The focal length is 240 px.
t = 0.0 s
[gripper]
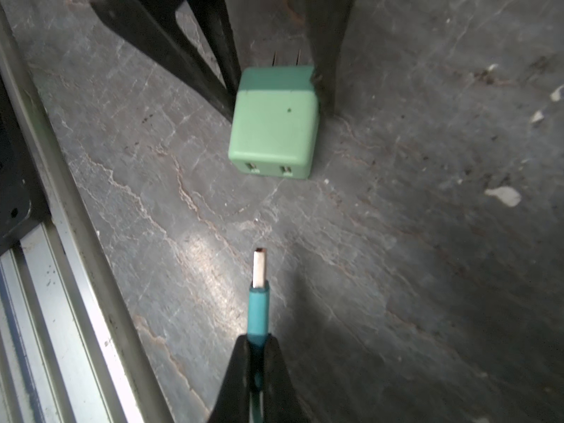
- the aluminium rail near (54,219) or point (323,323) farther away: aluminium rail near (54,219)
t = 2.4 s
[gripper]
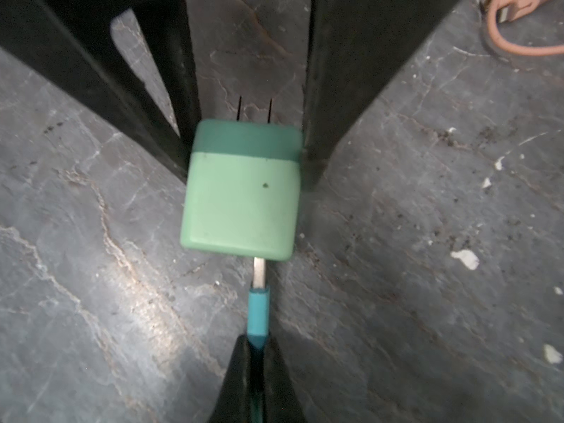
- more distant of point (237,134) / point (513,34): point (513,34)
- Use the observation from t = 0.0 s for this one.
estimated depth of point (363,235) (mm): 123
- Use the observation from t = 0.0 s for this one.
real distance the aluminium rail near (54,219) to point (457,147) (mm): 248
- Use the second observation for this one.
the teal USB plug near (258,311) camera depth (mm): 86
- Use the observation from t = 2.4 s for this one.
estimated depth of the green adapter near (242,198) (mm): 80
